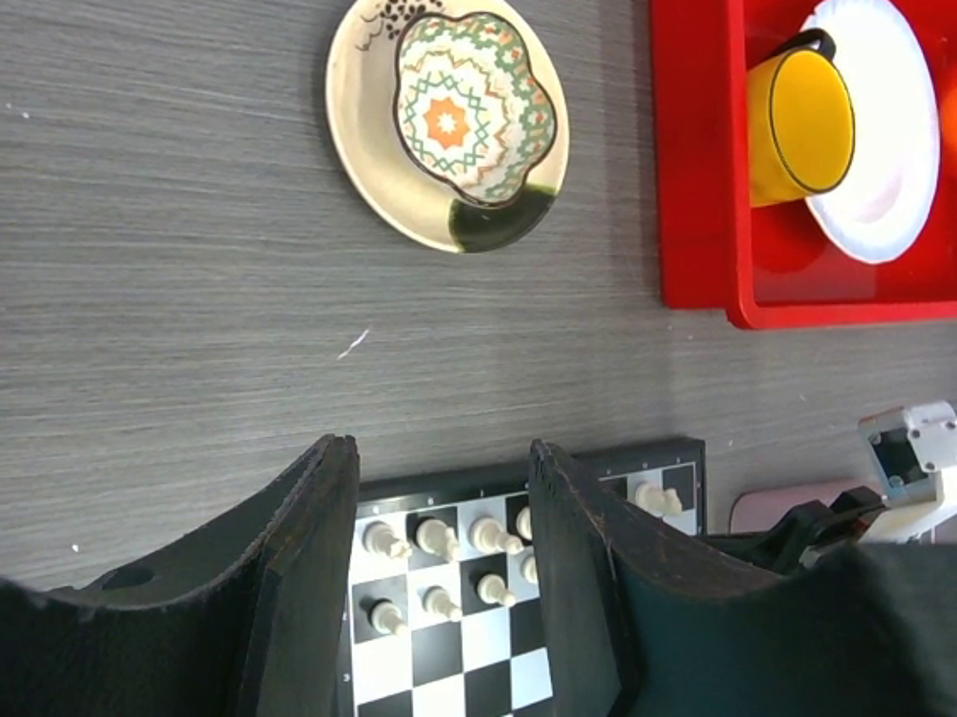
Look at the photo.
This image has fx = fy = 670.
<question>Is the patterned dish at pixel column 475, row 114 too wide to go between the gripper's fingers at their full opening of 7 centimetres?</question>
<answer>Yep.</answer>
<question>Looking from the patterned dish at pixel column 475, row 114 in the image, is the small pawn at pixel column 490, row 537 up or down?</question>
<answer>Down.</answer>
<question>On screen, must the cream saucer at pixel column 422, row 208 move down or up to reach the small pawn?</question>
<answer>Down.</answer>
